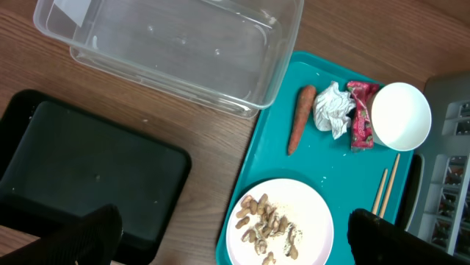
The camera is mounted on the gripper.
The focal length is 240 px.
Give the along-axis distance from the fingertip plane to the red wrapper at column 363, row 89.
Options: 348 mm | 595 mm
348 mm
gripper axis vs the orange carrot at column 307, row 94: inside 50 mm?
Options: No | Yes
No
Would you need to slide right to line up with the red wrapper?
Options: No | Yes
Yes
Moving forward 450 mm along where it's aimed, does the hand stay short of the orange carrot?
Options: Yes | No
No
